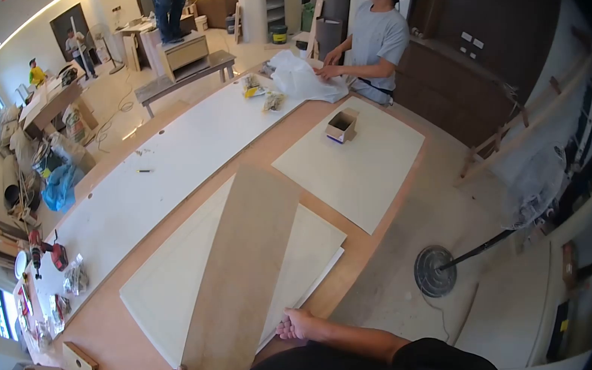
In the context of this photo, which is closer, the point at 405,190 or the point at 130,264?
the point at 130,264

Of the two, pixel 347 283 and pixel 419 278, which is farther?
pixel 419 278

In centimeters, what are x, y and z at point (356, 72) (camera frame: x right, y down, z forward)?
(33.2, -60.5, 110.7)

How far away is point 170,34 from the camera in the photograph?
5.464 feet

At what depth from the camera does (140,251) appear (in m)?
0.678

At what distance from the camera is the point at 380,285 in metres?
1.490

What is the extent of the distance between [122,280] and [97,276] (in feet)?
0.477

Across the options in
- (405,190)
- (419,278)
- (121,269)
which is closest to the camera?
(121,269)

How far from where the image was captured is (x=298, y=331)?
20.44 inches

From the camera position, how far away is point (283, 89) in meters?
1.127

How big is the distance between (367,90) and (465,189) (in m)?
1.631

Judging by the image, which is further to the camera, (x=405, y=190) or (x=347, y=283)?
(x=405, y=190)

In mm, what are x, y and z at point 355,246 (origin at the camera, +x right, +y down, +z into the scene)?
(208, 212, 764)

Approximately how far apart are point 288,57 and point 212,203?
0.861m

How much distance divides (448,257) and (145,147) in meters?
2.249

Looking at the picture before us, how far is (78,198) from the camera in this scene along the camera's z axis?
0.831 metres

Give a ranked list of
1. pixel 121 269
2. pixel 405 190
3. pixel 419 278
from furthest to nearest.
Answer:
pixel 419 278, pixel 405 190, pixel 121 269

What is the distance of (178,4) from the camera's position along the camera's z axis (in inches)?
60.21

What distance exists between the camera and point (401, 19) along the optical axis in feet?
2.767

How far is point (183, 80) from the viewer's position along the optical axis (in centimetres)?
204.0

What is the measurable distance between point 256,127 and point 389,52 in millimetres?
775

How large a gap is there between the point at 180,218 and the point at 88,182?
72.5 cm

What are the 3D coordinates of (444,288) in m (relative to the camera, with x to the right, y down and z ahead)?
(1.205, 0.803, 1.419)
